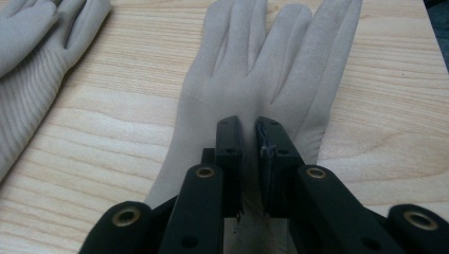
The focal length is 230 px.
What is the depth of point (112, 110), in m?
0.134
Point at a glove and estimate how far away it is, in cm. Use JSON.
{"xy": [30, 84], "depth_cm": 13.1}
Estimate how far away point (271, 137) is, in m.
0.082
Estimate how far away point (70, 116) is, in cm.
13.3
